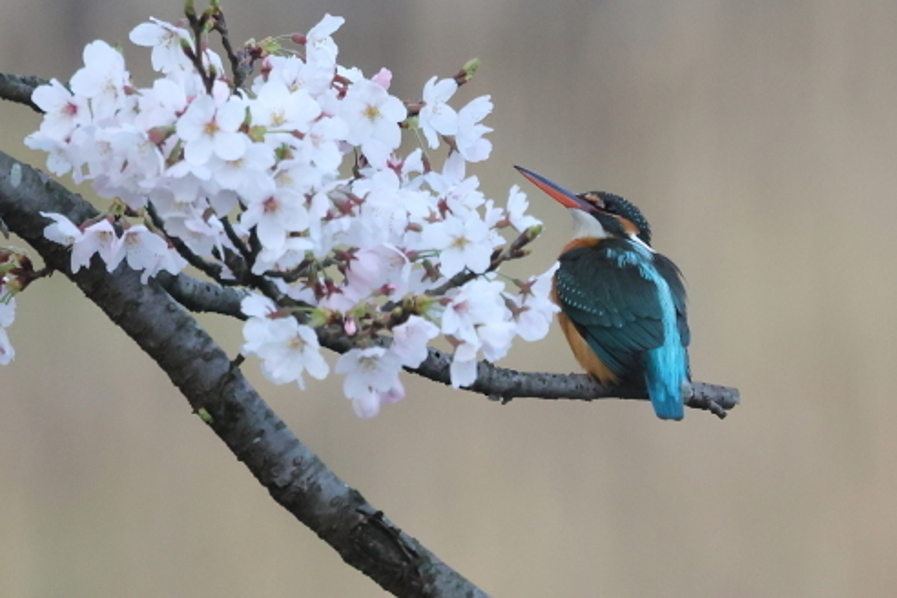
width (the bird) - 6 cm
